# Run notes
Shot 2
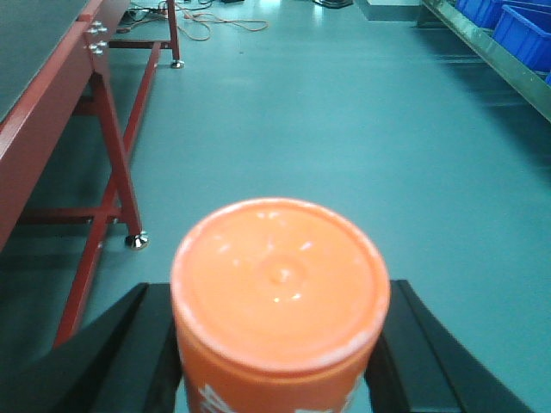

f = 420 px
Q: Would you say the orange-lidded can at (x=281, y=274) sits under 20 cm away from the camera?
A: yes
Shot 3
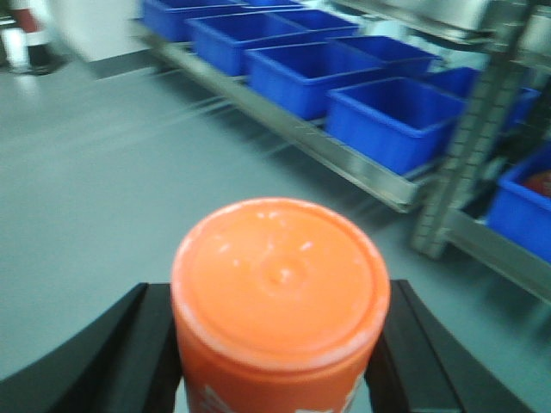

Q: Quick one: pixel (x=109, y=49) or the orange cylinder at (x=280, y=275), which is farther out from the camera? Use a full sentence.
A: Checking the orange cylinder at (x=280, y=275) against pixel (x=109, y=49), the farther from the camera turns out to be pixel (x=109, y=49).
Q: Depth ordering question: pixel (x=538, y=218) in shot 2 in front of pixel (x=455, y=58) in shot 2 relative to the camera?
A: yes
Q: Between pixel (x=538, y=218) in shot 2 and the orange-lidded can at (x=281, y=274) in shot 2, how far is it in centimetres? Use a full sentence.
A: Measured point to point, the orange-lidded can at (x=281, y=274) in shot 2 and pixel (x=538, y=218) in shot 2 are 187 cm apart.
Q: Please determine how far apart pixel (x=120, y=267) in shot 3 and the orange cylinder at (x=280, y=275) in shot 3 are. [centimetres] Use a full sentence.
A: The 3D distance between pixel (x=120, y=267) in shot 3 and the orange cylinder at (x=280, y=275) in shot 3 comes to 146 cm.
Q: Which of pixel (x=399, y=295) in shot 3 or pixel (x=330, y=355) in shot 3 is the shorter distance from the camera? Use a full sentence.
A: Of pixel (x=399, y=295) in shot 3 and pixel (x=330, y=355) in shot 3, the lower depth value goes to pixel (x=330, y=355) in shot 3.
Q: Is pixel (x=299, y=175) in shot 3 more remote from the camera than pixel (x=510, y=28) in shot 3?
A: yes
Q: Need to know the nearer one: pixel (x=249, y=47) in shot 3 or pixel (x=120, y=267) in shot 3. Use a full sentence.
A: Pixel (x=249, y=47) in shot 3 and pixel (x=120, y=267) in shot 3 differ in depth, and the closer of them is pixel (x=120, y=267) in shot 3.
